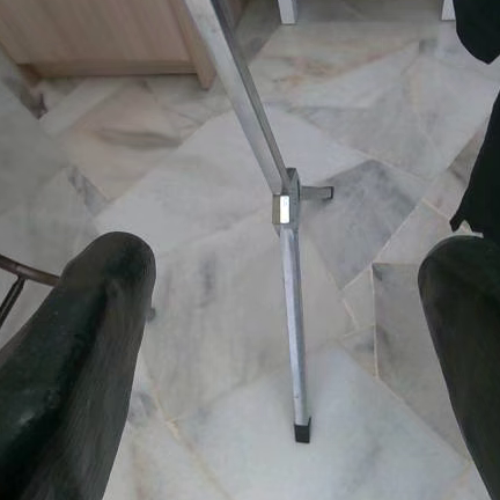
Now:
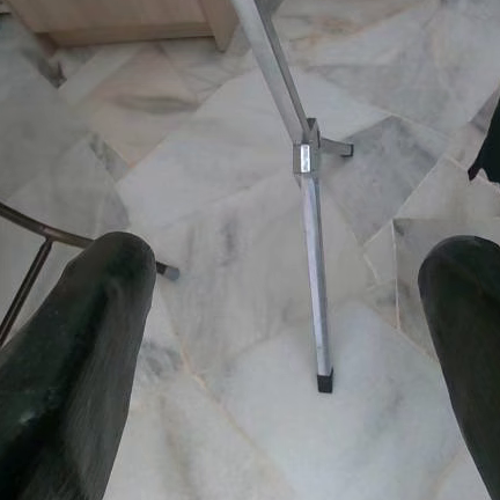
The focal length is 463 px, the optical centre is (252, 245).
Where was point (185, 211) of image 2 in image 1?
[164, 249]
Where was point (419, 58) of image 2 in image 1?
[398, 103]
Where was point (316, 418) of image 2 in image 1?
[292, 470]
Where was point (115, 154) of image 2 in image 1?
[94, 188]
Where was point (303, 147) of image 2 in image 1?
[283, 198]
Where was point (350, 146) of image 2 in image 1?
[330, 189]
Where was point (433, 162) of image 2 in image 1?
[411, 207]
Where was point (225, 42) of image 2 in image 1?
[208, 80]
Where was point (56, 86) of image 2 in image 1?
[37, 116]
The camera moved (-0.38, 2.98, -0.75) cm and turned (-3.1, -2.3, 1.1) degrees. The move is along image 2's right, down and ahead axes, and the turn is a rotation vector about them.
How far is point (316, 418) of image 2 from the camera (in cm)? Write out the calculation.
In image 1: (292, 470)
Lens distortion: small
With the camera's turn undone = (292, 470) rotated by (3.1, 2.3, -1.1) degrees = (314, 440)
Disparity in y = 440 - 418 = 22 px
Pixels from centre = 440 - 245 = 195 px
Depth = (focal length · move down - pixels from centre · move ahead) / disparity = (463 · 2.98 - 195 · (-0.75)) / 22 = (1379.74 - (-146.25)) / 22 = 1525.99 / 22 = 69.4 cm
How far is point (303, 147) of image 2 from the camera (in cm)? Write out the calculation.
In image 1: (283, 198)
Lens distortion: small
With the camera's turn undone = (283, 198) rotated by (3.1, 2.3, -1.1) degrees = (301, 172)
Disparity in y = 172 - 147 = 25 px
Pixels from centre = 172 - 245 = -73 px
Depth = (focal length · move down - pixels from centre · move ahead) / disparity = (463 · 2.98 - (-73) · (-0.75)) / 25 = (1379.74 - 54.75) / 25 = 1324.99 / 25 = 53.0 cm
